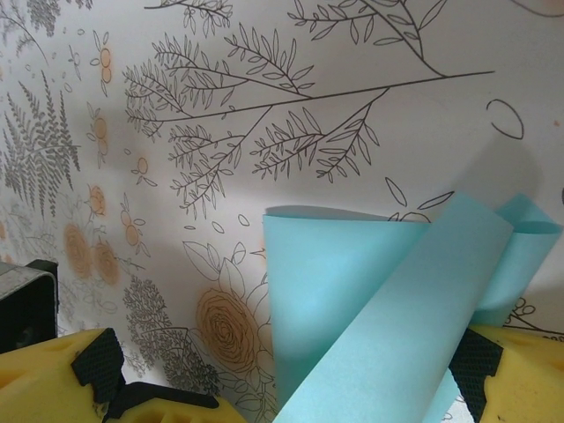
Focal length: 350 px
The depth of the spot at pixel (97,230) minus the depth of the spot at pixel (82,390) comes out to 135 millimeters.
The real-world distance between the spot at pixel (442,196) and the spot at pixel (82,390) is approximately 99 millimeters.
The spot at pixel (123,346) is at a depth of 220 millimeters.
